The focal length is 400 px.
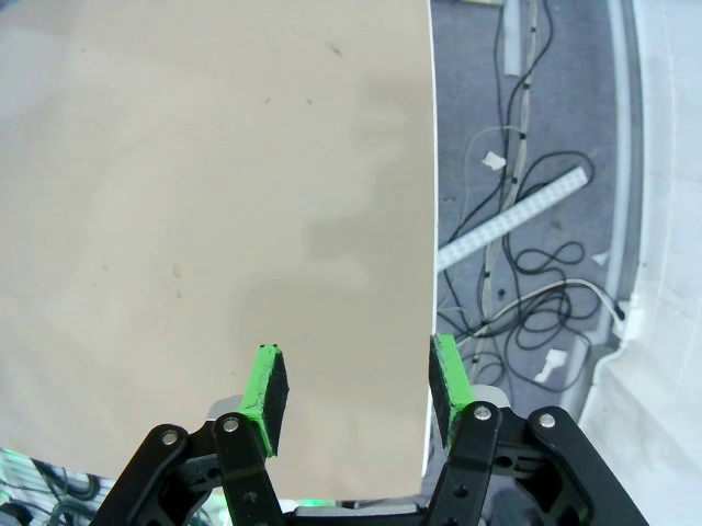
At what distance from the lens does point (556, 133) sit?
3.256 feet

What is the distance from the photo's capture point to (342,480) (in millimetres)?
365

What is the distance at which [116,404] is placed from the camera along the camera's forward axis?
1.306 feet

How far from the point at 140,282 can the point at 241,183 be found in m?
0.145

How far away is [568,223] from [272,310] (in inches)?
40.57

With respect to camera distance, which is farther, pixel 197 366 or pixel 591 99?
pixel 591 99

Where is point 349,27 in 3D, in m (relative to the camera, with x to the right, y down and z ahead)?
(0.003, -0.197, 0.276)

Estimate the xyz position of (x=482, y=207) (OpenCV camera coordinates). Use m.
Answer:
(0.388, -0.192, 1.079)

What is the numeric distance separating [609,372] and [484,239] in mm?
699

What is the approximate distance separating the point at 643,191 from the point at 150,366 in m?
1.335

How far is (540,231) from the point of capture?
1.069 meters

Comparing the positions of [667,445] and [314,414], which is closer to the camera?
[314,414]

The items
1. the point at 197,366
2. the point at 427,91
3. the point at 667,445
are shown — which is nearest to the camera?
the point at 427,91

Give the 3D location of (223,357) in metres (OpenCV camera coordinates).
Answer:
(-0.113, 0.077, 0.356)

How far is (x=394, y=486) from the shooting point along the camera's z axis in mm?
357

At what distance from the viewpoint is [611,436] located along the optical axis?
1.122m

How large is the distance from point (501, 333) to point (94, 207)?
1.119m

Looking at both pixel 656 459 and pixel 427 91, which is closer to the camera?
pixel 427 91

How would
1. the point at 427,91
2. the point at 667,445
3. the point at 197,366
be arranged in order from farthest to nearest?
the point at 667,445 → the point at 197,366 → the point at 427,91

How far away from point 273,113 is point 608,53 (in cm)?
119.4

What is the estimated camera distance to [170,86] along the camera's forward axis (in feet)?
1.011

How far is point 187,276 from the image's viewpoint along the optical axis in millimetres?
344

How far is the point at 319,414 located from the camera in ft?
1.154
